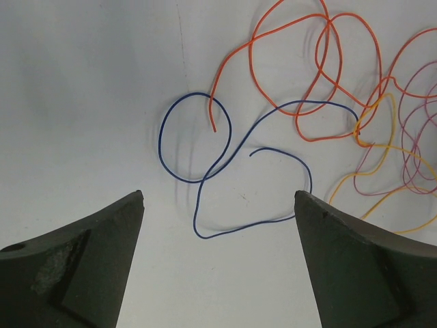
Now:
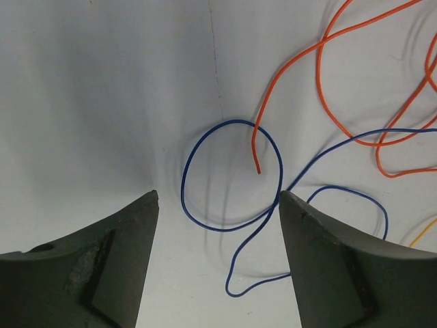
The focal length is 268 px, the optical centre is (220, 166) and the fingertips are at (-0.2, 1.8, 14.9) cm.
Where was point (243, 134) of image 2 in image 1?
[202, 103]
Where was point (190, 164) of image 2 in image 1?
[165, 125]
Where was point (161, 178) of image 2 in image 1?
[143, 135]
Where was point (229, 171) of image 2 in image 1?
[193, 132]
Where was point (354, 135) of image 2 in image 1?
[279, 106]
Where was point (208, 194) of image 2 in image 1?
[177, 151]
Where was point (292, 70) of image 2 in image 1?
[234, 59]
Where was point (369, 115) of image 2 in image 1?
[287, 94]
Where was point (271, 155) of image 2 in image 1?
[223, 120]
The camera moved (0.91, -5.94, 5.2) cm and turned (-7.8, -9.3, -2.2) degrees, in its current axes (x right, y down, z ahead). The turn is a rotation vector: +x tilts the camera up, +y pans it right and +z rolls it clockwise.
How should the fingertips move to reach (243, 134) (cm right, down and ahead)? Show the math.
Match in image 1: (202, 103)
Lens distortion: small
With the camera's turn undone = (202, 103) rotated by (7.8, 9.3, 2.2) degrees = (249, 63)
Disparity in y = 63 - 134 = -71 px
Pixels from centre = 63 - 166 = -103 px
Depth = (focal length × move down - pixels from centre × move ahead) / disparity = (268 × (-5.94) - (-103) × 5.2) / (-71) = (-1591.92 - (-535.6)) / (-71) = -1056.32 / (-71) = 14.9 cm
Right of the camera = (x - centre x) × depth / focal length = (243 - 220) × 14.9 / 268 = 1.3 cm
Down from the camera = (y - centre y) × depth / focal length = (134 - 166) × 14.9 / 268 = -1.8 cm
Offset = (right, down, depth) - fingertips = (1.3, -1.8, 14.9) - (-0.2, 1.8, 14.9) = (1.5, -3.6, 0.0) cm
Between the fingers? no
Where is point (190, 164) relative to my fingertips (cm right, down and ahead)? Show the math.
Match in image 1: (165, 125)
Lens distortion: small
With the camera's turn undone = (165, 125) rotated by (7.8, 9.3, 2.2) degrees = (211, 86)
Disparity in y = 86 - 164 = -78 px
Pixels from centre = 86 - 166 = -80 px
Depth = (focal length × move down - pixels from centre × move ahead) / disparity = (268 × (-5.94) - (-80) × 5.2) / (-78) = (-1591.92 - (-416)) / (-78) = -1175.92 / (-78) = 15.1 cm
Right of the camera = (x - centre x) × depth / focal length = (190 - 220) × 15.1 / 268 = -1.7 cm
Down from the camera = (y - centre y) × depth / focal length = (164 - 166) × 15.1 / 268 = -0.1 cm
Offset = (right, down, depth) - fingertips = (-1.7, -0.1, 15.1) - (-0.2, 1.8, 14.9) = (-1.5, -1.9, 0.2) cm
Between the fingers? maybe
